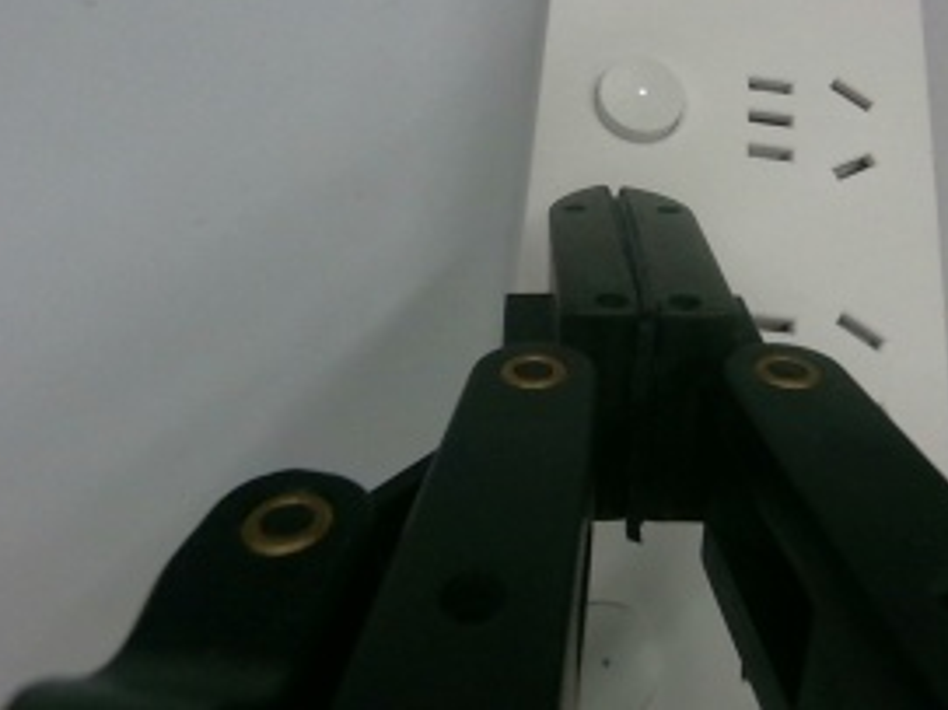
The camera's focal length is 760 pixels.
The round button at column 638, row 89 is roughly 0.015 meters across.
